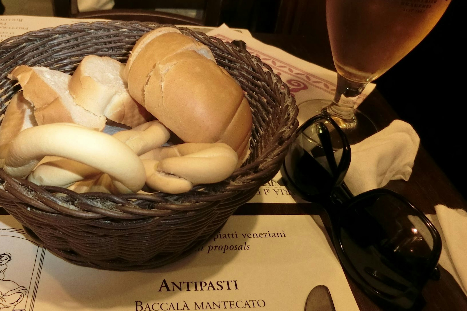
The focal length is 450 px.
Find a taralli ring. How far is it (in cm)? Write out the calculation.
Location: (76, 151)
Opposite edges: (11, 142), (141, 162)
Span in the image = √((141 - 11)² + (162 - 142)²) = 132 px
Physical span ≈ 7.1 cm
Distance from the camera = focal length × physical span / span in the image = 450 × 7.1 / 132 = 24.2 cm
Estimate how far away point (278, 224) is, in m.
0.33
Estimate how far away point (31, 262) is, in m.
0.29
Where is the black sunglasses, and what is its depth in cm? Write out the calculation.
Location: (364, 221)
Opposite edges: (299, 128), (422, 305)
Span in the image = √((422 - 299)² + (305 - 128)²) = 216 px
Physical span ≈ 14.7 cm
Distance from the camera = focal length × physical span / span in the image = 450 × 14.7 / 216 = 30.6 cm
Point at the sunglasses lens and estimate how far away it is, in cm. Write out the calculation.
Location: (388, 245)
Opposite edges: (358, 196), (417, 294)
Span in the image = √((417 - 358)² + (294 - 196)²) = 114 px
Physical span ≈ 7.6 cm
Distance from the camera = focal length × physical span / span in the image = 450 × 7.6 / 114 = 30.0 cm
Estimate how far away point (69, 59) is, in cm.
39.0
